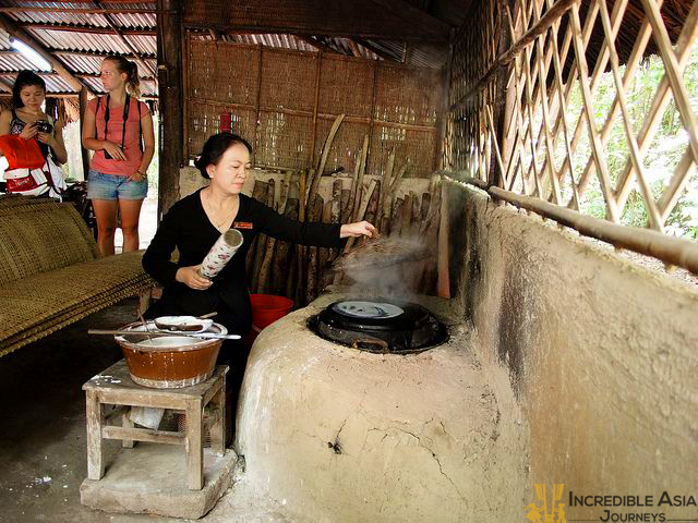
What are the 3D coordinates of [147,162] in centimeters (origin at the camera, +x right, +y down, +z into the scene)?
(-184, -90, 475)

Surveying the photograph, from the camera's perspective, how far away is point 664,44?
1.18m

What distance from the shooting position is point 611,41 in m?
1.48

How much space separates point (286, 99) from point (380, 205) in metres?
1.48

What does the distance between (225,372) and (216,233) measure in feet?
3.13

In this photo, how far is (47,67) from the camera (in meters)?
9.48

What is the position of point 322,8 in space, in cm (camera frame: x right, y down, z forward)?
(-26, -250, 512)

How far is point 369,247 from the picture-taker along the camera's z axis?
3.64 meters

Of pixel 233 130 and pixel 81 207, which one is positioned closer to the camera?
pixel 233 130

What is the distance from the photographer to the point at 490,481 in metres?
2.19

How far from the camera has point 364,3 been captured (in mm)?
5094

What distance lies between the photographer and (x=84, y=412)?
3.42 meters

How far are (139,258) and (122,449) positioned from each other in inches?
84.1

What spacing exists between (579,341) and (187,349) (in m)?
1.63

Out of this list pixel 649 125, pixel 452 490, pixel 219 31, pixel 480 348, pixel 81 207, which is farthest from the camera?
pixel 81 207

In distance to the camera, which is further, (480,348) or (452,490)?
(480,348)

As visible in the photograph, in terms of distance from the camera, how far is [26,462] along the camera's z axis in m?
2.85

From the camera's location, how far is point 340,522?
2.41 meters

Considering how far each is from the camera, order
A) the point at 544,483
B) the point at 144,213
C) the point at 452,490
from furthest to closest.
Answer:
1. the point at 144,213
2. the point at 452,490
3. the point at 544,483

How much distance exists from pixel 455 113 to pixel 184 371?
138 inches

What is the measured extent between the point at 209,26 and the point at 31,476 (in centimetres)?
424

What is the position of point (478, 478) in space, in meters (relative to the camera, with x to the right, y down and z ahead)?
(0.55, 0.92, 2.21)
